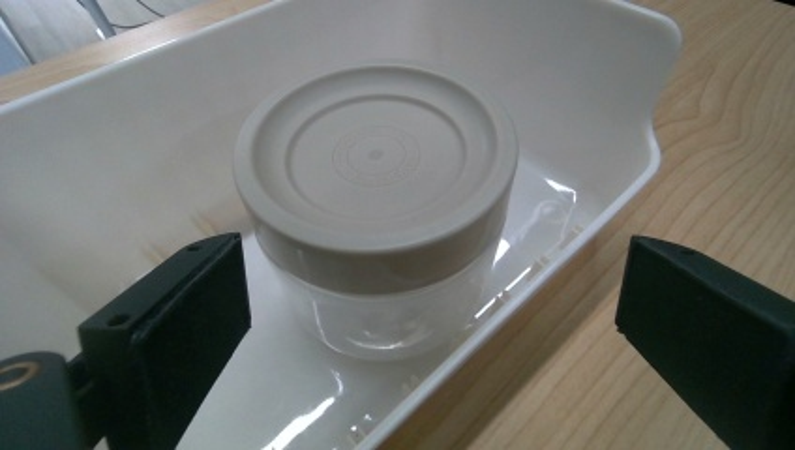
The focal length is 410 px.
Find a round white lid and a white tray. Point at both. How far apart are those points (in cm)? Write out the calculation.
Round white lid: at (375, 152), depth ~ 11.7 cm
White tray: at (117, 141), depth ~ 15.1 cm
Gap across the image ~ 9.9 cm
Depth gap = 15.1 - 11.7 = 3.4 cm
Distance = sqrt(gap across the image**2 + depth gap**2) = sqrt(9.9**2 + 3.4**2) = 10.5 cm
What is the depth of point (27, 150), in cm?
13.6
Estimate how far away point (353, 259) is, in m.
0.091
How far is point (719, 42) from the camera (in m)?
0.300
